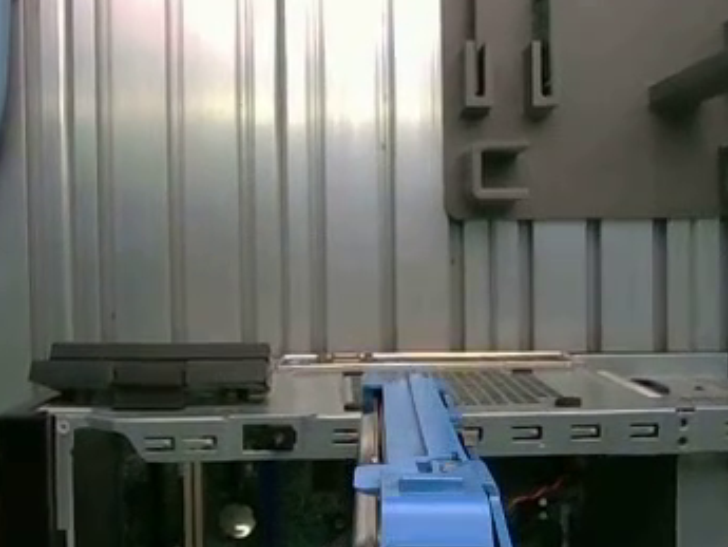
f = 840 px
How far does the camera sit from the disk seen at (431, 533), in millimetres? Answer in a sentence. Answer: The distance between the lens and the disk seen at (431, 533) is 120 mm.
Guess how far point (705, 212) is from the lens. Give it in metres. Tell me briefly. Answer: Point (705, 212) is at a depth of 0.477 m.
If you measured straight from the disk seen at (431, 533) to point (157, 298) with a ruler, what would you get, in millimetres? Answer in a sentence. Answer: In the real scene, the disk seen at (431, 533) and point (157, 298) are separated by 379 mm, point to point.
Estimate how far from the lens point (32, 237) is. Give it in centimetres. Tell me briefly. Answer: The distance between the lens and point (32, 237) is 47.4 cm.
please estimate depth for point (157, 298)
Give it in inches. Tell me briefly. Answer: The camera is separated from point (157, 298) by 18.7 in.
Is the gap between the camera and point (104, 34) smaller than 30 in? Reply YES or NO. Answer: YES
